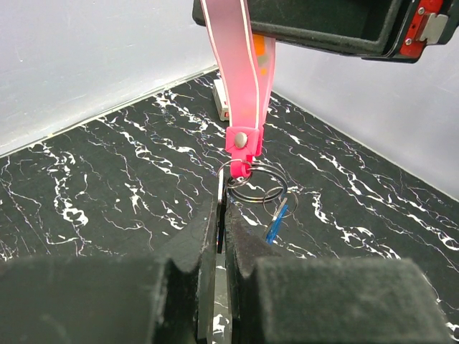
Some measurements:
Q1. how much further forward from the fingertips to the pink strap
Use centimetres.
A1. 3 cm ahead.

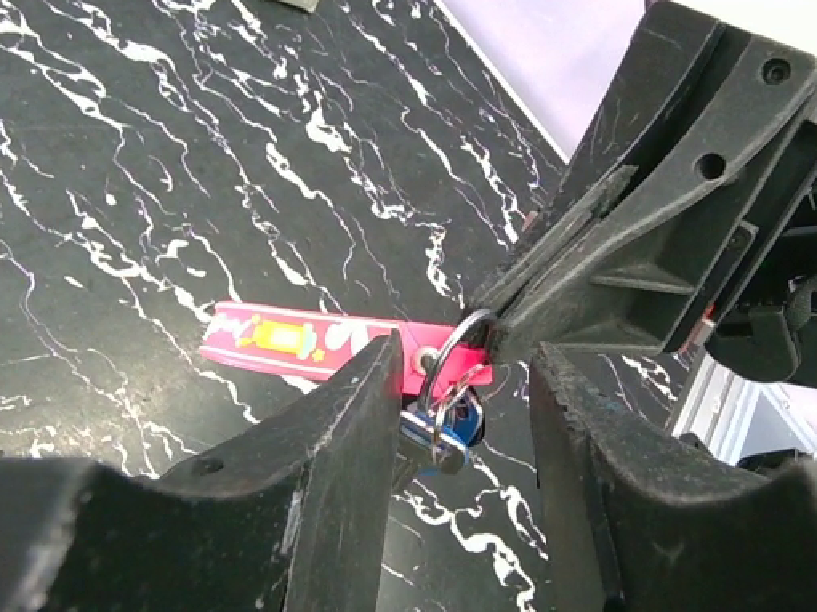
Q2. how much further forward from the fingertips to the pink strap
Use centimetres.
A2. 3 cm ahead.

